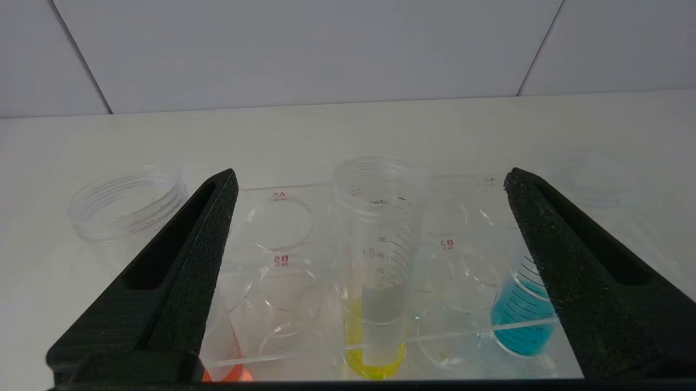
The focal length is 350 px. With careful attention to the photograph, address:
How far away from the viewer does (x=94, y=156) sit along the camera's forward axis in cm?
33.2

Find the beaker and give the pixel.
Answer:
[128,203]

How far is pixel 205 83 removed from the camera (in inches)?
14.81

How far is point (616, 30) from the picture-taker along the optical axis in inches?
14.45

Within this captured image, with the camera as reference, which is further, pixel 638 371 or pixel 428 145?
pixel 428 145

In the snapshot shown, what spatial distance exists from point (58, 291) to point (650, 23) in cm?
58.4

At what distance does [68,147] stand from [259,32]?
216 millimetres

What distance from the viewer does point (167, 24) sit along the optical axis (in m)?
0.328

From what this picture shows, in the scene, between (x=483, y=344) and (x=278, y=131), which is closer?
(x=483, y=344)

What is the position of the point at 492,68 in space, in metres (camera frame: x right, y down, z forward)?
(0.166, -0.139, 0.391)

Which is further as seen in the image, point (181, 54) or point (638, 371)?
point (181, 54)

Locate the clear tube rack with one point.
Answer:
[304, 348]

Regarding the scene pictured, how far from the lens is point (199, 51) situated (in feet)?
1.148

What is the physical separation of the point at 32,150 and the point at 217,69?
0.191 metres

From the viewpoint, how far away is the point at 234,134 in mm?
358

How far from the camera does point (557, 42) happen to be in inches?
14.67

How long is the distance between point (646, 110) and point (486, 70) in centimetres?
19.1

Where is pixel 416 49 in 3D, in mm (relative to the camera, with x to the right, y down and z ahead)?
(76, -151, 367)

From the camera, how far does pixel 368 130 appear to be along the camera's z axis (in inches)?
14.42
